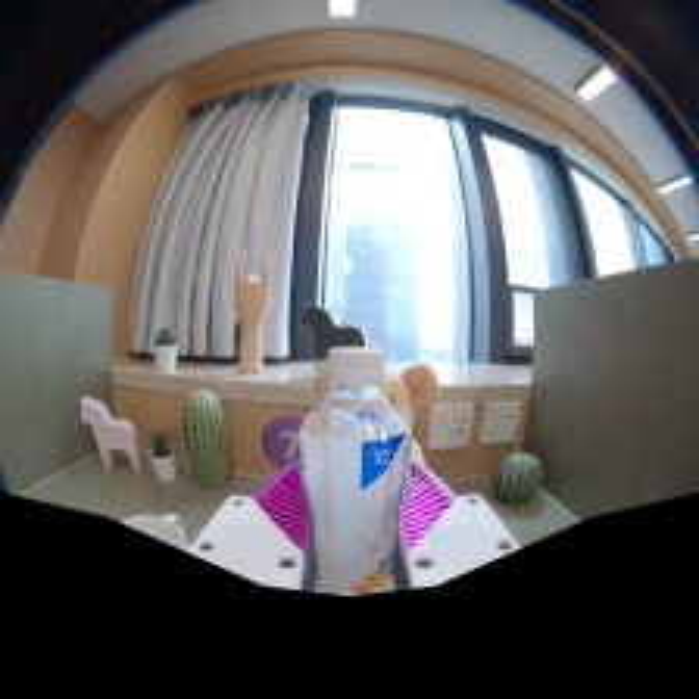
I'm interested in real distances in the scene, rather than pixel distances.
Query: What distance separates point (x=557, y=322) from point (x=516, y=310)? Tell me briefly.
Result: approx 74.7 cm
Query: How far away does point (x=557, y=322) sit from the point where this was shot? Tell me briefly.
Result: That's 39.6 cm.
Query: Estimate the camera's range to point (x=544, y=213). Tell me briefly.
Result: It's 110.1 cm away.
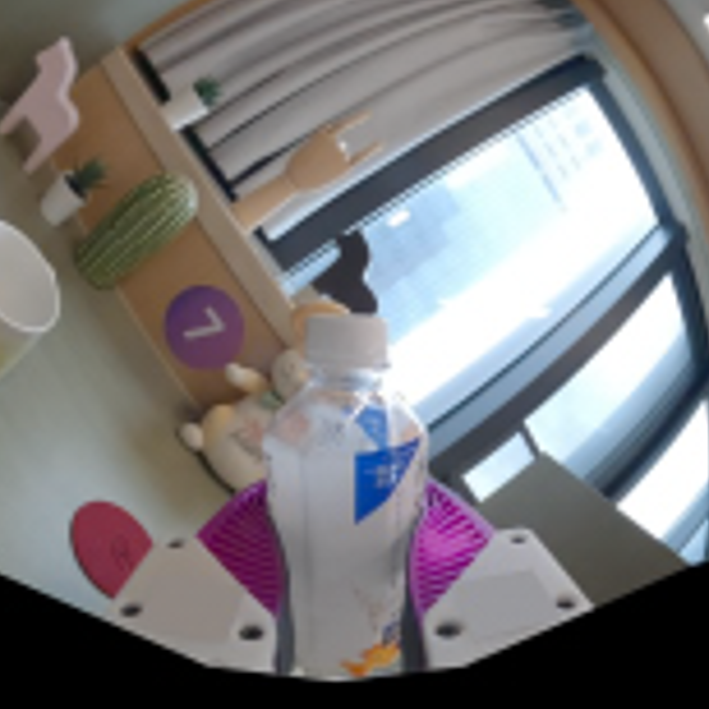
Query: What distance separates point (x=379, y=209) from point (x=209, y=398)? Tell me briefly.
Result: approx 70.5 cm
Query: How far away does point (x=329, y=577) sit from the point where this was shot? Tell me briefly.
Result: That's 10.8 cm.
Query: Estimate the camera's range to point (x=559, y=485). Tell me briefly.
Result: It's 53.6 cm away.
